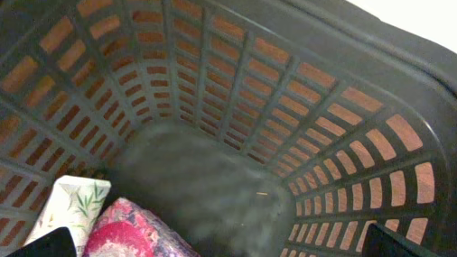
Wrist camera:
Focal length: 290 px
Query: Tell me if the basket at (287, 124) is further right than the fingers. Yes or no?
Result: yes
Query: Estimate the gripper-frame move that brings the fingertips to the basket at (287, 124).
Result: 62 millimeters to the right, 35 millimeters down, 176 millimeters forward
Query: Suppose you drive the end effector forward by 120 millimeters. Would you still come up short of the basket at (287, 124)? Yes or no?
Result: yes
